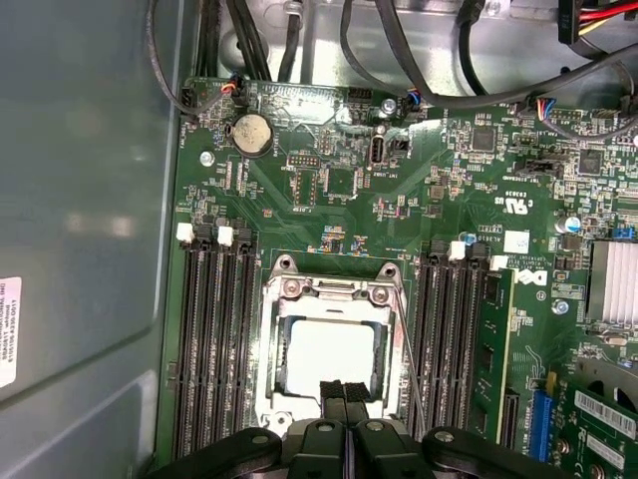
Looking through the camera, the cpu cover at (329,290) is about 20.5 cm away.
Between the green memory stick at (491,349) and the cpu cover at (329,290), the distance is 8.4 cm.
Measured from the camera, the farther of the surface at (47,293) and the green memory stick at (491,349) is the green memory stick at (491,349).
The distance of the surface at (589,326) from the surface at (371,267) is about 12.2 cm.
Looking through the camera, the surface at (622,281) is about 19.9 cm away.
The straight-line distance between the surface at (622,281) and the surface at (195,427) is 23.5 cm.
The camera sees the surface at (589,326) at a depth of 20.9 cm.
A straight line from the surface at (540,328) to the surface at (47,293) would be 22.4 cm long.
